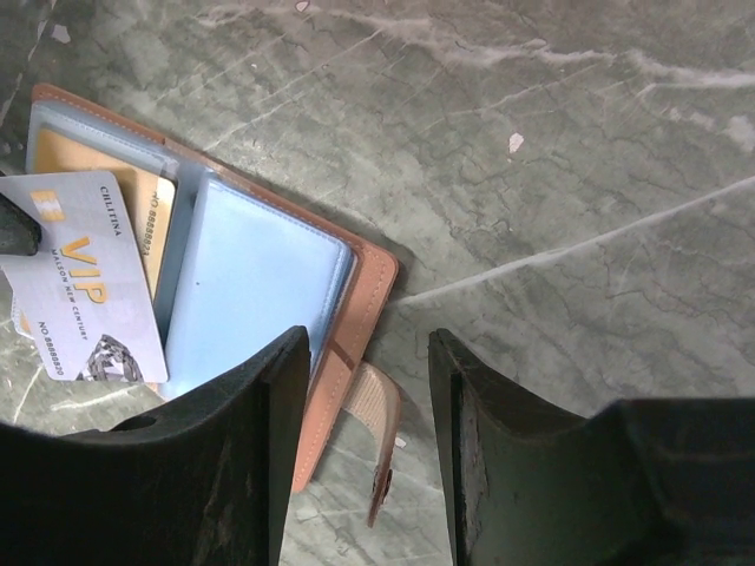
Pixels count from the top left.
Take the pale bluish-white VIP credit card at (83,294) as the reference point: in the frame, is the gold card at (148,193) up or down from it? -> Up.
Which way across the photo must the gold card at (148,193) be dragged so that it reaches the card holder at (355,270)? Answer right or left. -> Right.
Hey, can you tell whether the gripper is left or right of the pale bluish-white VIP credit card at (83,294) in this picture? -> Right.
